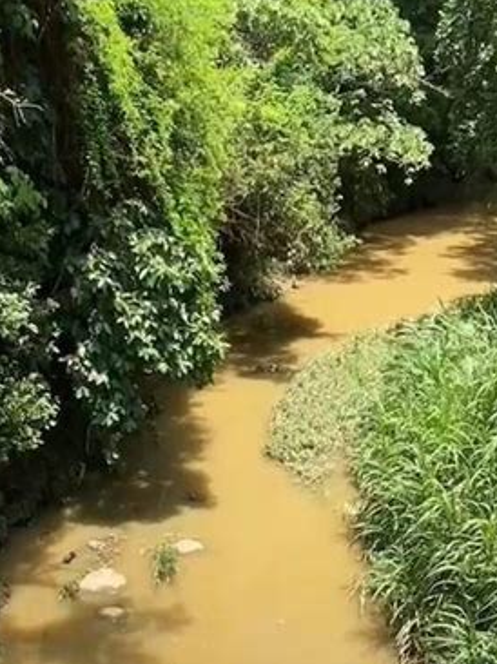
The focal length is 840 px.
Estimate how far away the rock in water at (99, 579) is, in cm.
425.0
